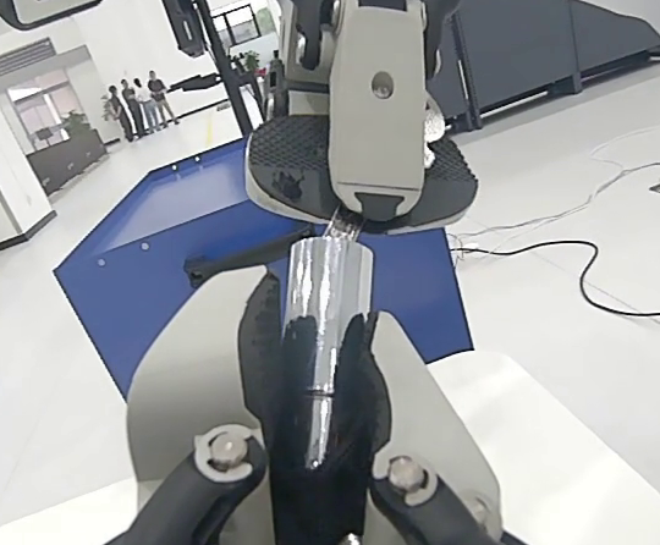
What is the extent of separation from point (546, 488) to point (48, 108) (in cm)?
781.4

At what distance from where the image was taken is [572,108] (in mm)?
3998

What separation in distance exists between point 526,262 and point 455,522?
2.223 meters

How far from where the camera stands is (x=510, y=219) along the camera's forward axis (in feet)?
8.620

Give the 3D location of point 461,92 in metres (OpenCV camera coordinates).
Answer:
(0.914, -1.250, 4.200)

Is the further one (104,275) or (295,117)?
(104,275)

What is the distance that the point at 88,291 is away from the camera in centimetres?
61.4

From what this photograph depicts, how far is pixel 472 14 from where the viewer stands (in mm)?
3989

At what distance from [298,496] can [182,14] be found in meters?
2.402

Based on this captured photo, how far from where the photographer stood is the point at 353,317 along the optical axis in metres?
0.122

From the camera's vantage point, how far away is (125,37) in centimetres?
693.9

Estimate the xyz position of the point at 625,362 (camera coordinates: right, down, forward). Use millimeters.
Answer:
(763, 231, 1495)

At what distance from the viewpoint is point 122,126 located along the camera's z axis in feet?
24.038

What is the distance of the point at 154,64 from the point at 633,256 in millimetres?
6379

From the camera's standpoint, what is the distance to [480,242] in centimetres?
249.7

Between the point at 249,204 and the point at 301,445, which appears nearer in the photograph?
the point at 301,445

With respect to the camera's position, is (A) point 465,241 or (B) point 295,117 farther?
(A) point 465,241

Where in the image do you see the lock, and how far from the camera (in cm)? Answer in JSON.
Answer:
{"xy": [325, 301], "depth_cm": 12.1}
